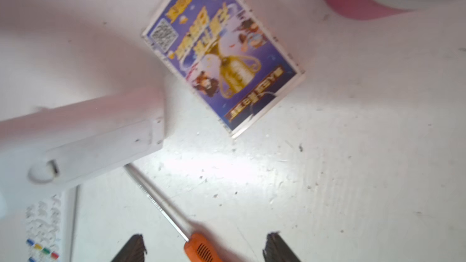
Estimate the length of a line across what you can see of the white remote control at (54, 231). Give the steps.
Physical size ≈ 4.8 cm
Edges: (26, 228), (72, 233)
Apparent size = √((72 - 26)² + (233 - 228)²) = 46 px
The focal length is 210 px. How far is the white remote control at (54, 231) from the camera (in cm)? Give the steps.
Distance from the camera = focal length · physical size / apparent size = 210 · 4.8 / 46 = 21.9 cm
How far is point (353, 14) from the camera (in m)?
0.115
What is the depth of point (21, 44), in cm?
18.0
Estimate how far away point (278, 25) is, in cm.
13.5
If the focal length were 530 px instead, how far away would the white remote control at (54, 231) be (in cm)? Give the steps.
Distance from the camera = focal length · physical size / apparent size = 530 · 4.8 / 46 = 55.3 cm
